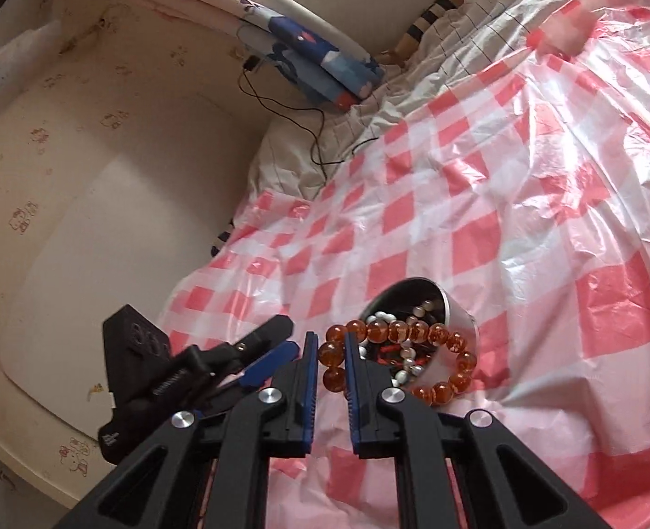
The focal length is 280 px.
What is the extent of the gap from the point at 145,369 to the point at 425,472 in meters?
0.200

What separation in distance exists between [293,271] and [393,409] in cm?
45.6

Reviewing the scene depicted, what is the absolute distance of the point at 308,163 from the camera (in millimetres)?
751

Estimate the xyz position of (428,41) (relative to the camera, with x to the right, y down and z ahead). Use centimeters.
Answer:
(26.7, -59.2, 53.5)

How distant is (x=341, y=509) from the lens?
0.175 m

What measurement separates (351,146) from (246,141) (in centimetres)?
59.9

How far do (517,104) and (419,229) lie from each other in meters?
0.212

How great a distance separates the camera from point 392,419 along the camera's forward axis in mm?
70

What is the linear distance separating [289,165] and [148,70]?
0.981 m

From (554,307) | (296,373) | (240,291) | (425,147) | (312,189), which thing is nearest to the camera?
(296,373)

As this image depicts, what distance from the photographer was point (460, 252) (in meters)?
0.244

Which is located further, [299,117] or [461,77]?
[299,117]

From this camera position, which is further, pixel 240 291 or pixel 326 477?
pixel 240 291

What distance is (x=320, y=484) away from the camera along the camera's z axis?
8.36 inches

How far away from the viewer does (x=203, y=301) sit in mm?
531

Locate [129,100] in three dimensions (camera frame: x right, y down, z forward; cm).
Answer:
(-82.1, -69.3, 82.0)

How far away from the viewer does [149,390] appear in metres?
0.130

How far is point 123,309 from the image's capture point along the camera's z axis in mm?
176

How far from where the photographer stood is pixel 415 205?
343mm

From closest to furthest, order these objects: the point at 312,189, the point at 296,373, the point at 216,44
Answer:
1. the point at 296,373
2. the point at 312,189
3. the point at 216,44

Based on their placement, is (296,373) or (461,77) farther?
(461,77)

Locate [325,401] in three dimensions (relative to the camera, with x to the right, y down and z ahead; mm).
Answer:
(0, 148, 281)

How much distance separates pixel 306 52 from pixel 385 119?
12.95 inches
